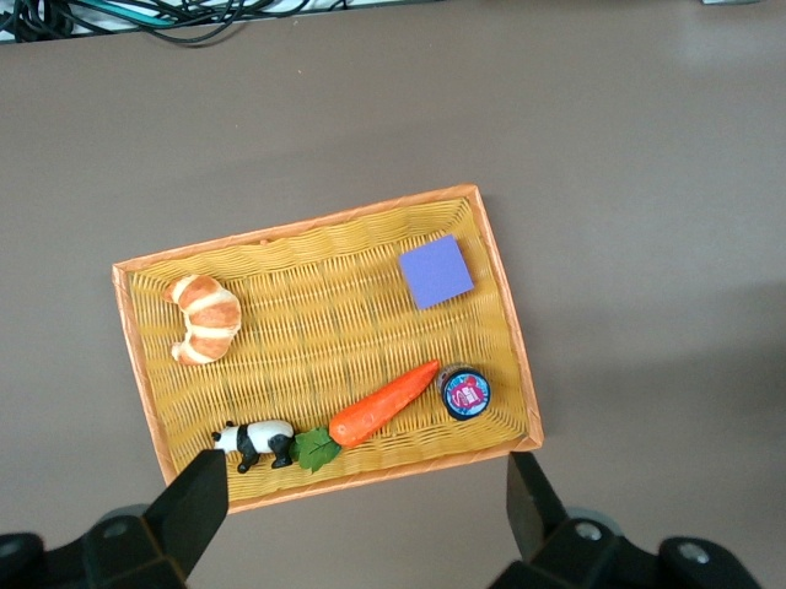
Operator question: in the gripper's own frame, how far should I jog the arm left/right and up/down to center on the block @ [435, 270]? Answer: Right by 4.9cm, then up by 6.3cm
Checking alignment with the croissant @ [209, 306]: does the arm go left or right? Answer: Left
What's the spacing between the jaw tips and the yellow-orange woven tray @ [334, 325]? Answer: 39.3cm
